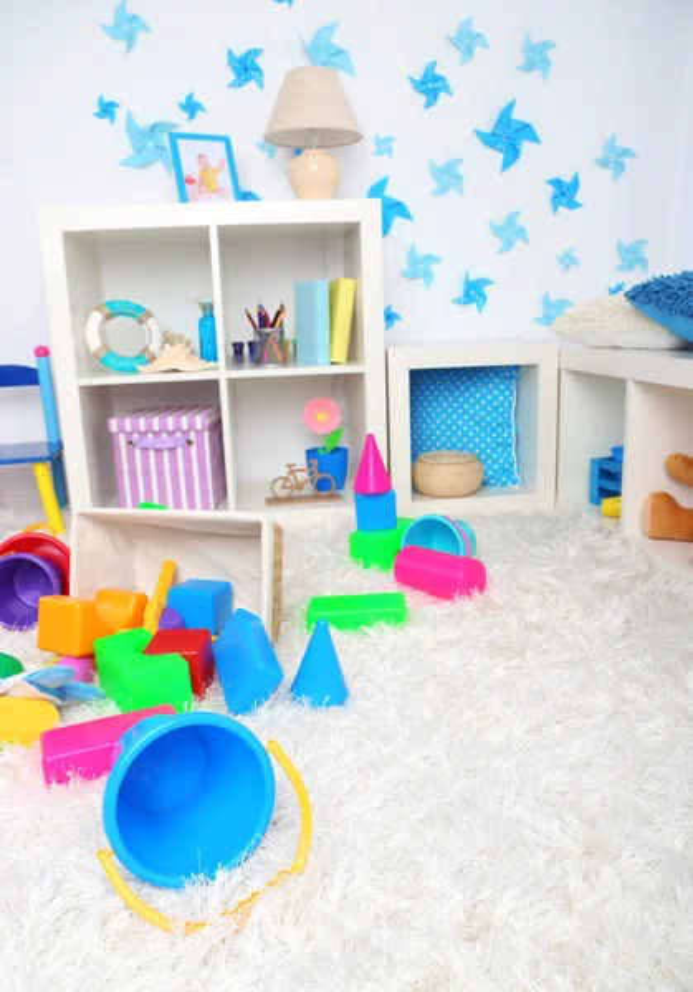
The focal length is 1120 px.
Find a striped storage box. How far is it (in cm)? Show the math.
Pixel: (169, 457)
Opposite edges: (113, 443), (222, 468)
Span in pixels = √((222 − 113)² + (468 − 443)²) = 112 px
Physical span ≈ 25.7 cm
Distance = focal length × physical span ÷ span in pixels = 1120 × 25.7 ÷ 112 = 257.0 cm
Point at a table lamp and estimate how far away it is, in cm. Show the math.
Pixel: (313, 129)
Opposite edges: (311, 66), (315, 199)
Span in pixels = √((315 − 311)² + (199 − 66)²) = 133 px
Physical span ≈ 29.9 cm
Distance = focal length × physical span ÷ span in pixels = 1120 × 29.9 ÷ 133 = 251.8 cm
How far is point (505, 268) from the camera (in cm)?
294.1
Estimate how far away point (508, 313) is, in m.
2.972
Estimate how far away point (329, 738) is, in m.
1.585
